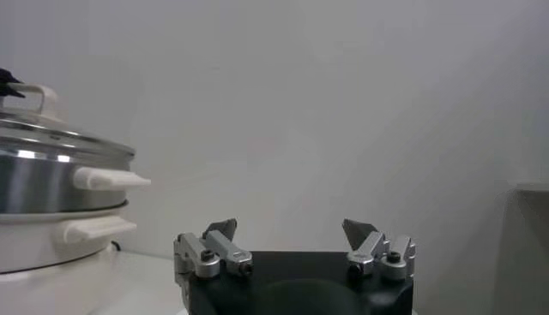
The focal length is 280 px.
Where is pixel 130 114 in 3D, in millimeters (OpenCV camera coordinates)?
(-357, -108, 680)

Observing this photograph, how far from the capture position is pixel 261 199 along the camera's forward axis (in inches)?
25.03

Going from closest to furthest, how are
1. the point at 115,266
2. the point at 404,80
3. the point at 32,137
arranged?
the point at 32,137 < the point at 115,266 < the point at 404,80

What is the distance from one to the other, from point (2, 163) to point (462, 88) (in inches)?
29.93

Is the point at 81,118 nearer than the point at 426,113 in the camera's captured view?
No

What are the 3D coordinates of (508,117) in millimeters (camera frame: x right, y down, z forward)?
(495, -88, 598)

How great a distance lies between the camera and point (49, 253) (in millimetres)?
293

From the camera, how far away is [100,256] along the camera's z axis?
36.1 cm

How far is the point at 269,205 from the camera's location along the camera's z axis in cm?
63.3

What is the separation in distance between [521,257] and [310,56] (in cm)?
62.6

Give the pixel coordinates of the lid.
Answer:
[51,137]

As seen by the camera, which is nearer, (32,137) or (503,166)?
(32,137)

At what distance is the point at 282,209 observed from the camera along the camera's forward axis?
24.81 inches

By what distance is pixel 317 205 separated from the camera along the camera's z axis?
624mm

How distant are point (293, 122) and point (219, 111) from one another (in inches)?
7.02

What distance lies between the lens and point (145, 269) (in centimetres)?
56.7

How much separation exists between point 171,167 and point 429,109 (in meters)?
0.599

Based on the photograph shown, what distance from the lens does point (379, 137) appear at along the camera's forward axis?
61.9 centimetres

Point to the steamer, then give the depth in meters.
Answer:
(46, 185), 0.280 meters
